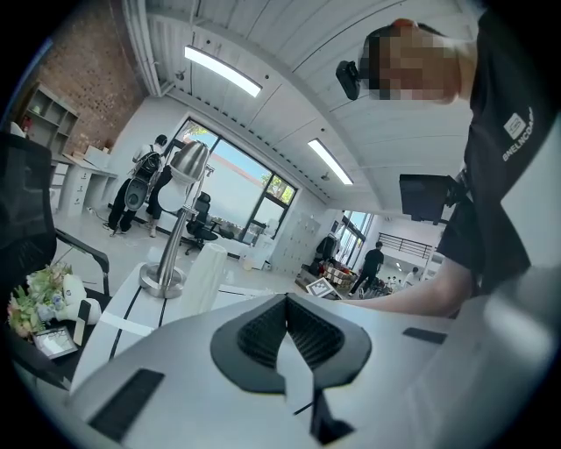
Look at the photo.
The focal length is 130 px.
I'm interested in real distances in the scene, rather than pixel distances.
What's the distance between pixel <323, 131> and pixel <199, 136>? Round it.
2.7m
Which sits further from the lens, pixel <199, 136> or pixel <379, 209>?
pixel <379, 209>
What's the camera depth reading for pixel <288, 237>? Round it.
3.4m
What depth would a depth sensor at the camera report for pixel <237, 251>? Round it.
3.0m
